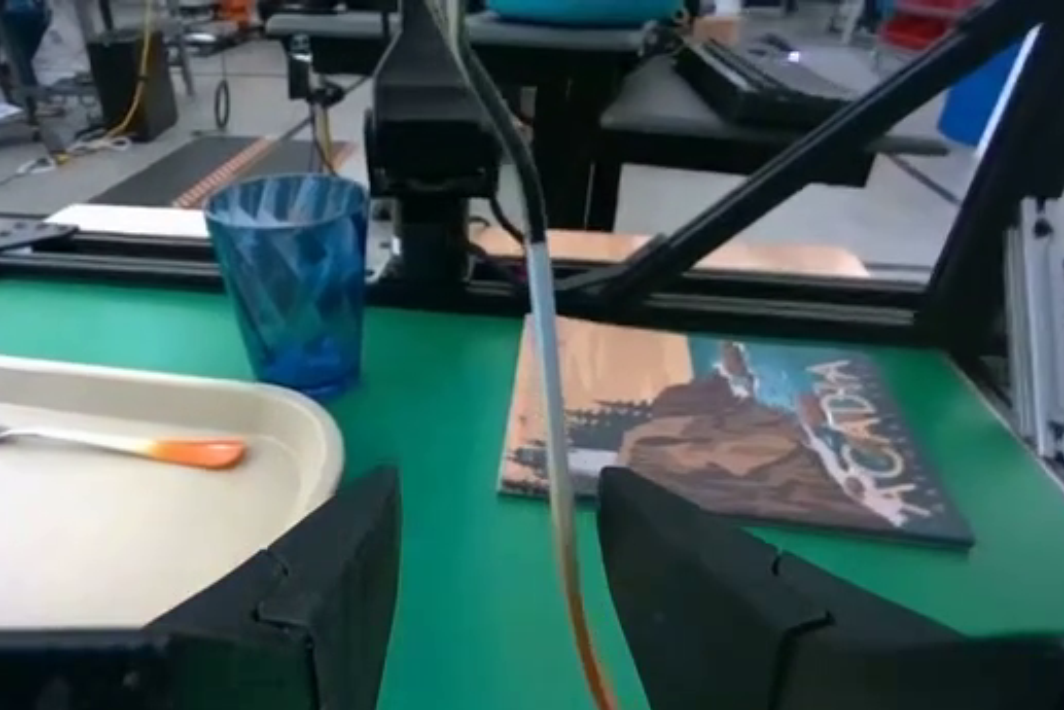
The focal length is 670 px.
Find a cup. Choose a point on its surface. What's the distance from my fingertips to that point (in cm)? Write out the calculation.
Where the fingertips would meet: pixel (503, 493), depth: about 11.0 cm
Cup: pixel (309, 326), depth: about 37.4 cm
Ahead = object depth - fingertip depth = 37.4 - 11.0 = 26.4 cm
Right of the fingertips: about -8.4 cm
Down from the fingertips: about -4.7 cm
Straight-line distance = sqrt(ahead^2 + right^2 + down^2) = sqrt(26.4^2 + (-8.4)^2 + (-4.7)^2) = 28.1 cm
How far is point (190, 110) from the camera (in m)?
4.640
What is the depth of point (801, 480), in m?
0.330
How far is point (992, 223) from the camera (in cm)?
40.0
